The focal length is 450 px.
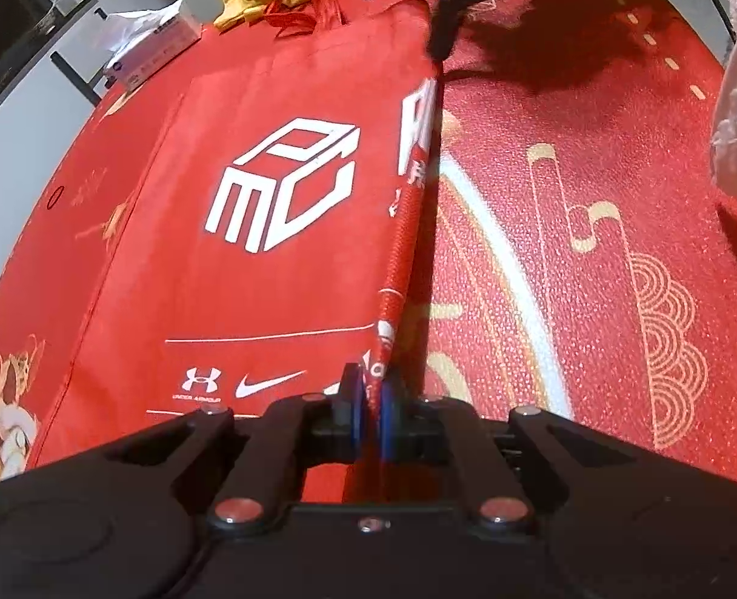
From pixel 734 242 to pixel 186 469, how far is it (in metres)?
0.180

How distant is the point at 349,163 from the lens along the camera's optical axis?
23.4 centimetres

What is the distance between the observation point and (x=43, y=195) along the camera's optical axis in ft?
1.769

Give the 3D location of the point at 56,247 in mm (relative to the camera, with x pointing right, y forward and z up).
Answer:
(-327, 397, 52)

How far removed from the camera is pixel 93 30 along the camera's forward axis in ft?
4.264

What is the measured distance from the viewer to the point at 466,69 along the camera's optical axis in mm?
235

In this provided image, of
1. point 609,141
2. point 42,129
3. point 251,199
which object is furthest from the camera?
point 42,129

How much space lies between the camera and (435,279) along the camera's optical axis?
0.178 meters

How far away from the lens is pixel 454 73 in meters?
0.238

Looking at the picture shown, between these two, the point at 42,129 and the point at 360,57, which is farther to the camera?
the point at 42,129

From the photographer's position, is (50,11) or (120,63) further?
(50,11)

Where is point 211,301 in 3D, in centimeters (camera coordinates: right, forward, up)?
(-8.2, 23.0, -0.1)

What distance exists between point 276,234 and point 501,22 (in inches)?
7.79

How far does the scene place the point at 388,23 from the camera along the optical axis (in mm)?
300

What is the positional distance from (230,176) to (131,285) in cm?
9.9

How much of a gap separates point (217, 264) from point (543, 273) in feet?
0.558

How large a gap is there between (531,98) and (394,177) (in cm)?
8.1

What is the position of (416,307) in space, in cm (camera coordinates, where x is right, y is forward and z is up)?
(1.8, 17.5, -0.3)

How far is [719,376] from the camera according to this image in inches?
4.46

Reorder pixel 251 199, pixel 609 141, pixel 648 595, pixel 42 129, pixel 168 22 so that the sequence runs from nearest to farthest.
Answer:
pixel 648 595
pixel 609 141
pixel 251 199
pixel 168 22
pixel 42 129

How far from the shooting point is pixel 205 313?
0.743 feet

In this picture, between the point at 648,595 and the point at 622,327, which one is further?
the point at 622,327

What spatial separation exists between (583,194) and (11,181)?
149.0cm
